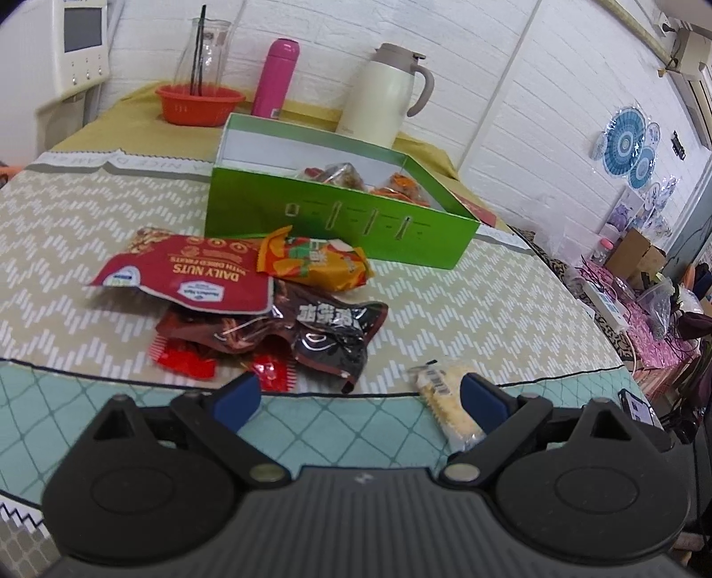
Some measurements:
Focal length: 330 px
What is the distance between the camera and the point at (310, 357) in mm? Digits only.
190

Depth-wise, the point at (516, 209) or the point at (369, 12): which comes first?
point at (369, 12)

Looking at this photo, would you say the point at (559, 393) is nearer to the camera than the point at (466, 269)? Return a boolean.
true

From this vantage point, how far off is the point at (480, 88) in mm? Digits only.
724

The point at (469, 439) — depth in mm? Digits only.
201

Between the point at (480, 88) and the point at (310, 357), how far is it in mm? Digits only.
865

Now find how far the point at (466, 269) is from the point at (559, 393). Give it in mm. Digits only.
194

